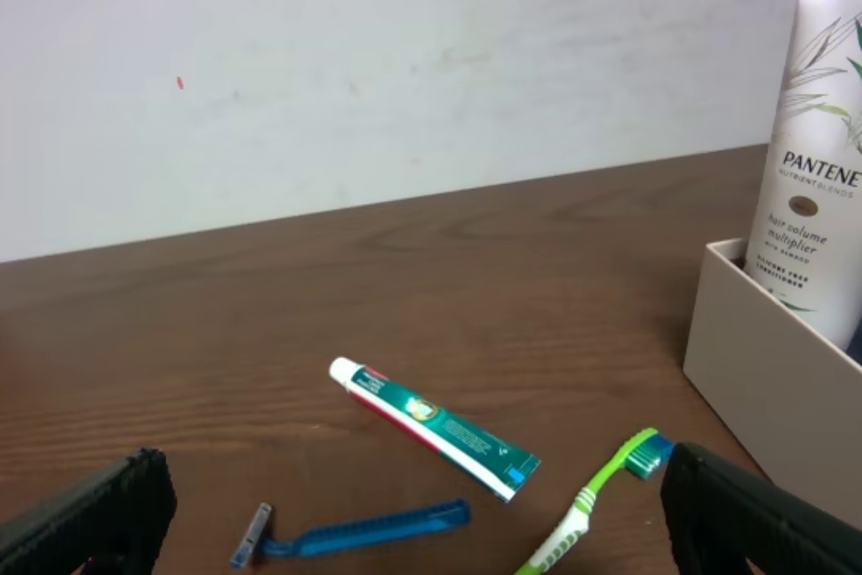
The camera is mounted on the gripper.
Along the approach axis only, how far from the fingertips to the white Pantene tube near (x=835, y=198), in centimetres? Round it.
13 cm from the fingertips.

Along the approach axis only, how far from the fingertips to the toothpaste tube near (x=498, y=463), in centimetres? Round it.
14 cm from the fingertips.

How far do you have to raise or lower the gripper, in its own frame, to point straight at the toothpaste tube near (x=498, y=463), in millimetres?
Move 133 mm down.

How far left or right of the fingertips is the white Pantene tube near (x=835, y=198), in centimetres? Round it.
From here, 18 cm to the right.

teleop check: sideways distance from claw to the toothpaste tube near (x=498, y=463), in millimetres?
51 mm to the right or so.

